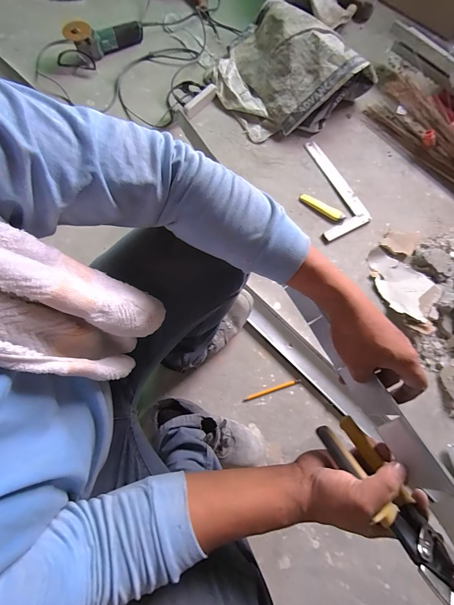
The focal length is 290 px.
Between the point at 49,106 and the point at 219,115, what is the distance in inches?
38.18

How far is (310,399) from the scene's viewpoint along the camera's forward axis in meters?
0.776

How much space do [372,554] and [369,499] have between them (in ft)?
1.945

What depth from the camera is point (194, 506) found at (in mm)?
314

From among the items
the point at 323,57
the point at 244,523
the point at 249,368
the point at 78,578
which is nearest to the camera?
the point at 78,578

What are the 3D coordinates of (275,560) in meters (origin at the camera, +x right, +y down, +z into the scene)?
(0.116, 0.614, 0.677)

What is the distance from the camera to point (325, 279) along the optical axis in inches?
12.22

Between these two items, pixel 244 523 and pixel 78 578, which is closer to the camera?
pixel 78 578

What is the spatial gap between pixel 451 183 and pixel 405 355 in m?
0.923

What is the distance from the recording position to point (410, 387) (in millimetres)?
332

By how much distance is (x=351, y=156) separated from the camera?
3.187 ft

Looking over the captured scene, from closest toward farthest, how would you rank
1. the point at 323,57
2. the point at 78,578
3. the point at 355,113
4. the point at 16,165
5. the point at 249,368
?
the point at 16,165
the point at 78,578
the point at 249,368
the point at 323,57
the point at 355,113

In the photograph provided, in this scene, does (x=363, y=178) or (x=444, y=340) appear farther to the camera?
(x=363, y=178)

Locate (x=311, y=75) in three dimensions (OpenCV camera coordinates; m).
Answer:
(0.273, -0.738, 0.927)

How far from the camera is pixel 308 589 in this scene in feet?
2.181

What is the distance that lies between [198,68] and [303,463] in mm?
1329

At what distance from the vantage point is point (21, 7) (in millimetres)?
1266

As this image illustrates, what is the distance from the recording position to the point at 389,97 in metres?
0.983

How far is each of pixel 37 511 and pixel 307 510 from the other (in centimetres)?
26.2

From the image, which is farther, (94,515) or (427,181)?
(427,181)

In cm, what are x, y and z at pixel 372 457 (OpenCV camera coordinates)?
(17.5, 18.6, 34.3)

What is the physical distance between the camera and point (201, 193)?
0.978ft

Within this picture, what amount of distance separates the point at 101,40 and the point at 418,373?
146.3 centimetres
